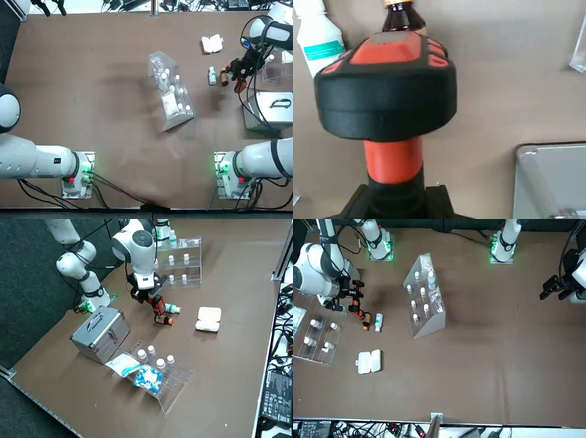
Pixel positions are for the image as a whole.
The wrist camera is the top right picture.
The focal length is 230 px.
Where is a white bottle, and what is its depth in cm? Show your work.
Pixel: (317, 36)
Edges: (297, 40), (335, 24)
Span in pixels = sqrt((335 - 297)^2 + (40 - 24)^2) = 41 px
Real span ≈ 4.2 cm
Depth = focal length * real span / span in pixels = 230 * 4.2 / 41 = 23.6 cm
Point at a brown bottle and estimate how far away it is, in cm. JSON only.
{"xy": [401, 15], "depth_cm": 21.5}
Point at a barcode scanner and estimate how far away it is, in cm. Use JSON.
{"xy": [386, 98], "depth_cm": 7.5}
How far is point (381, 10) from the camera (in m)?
0.246
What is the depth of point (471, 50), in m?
0.253
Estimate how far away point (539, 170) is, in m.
0.252
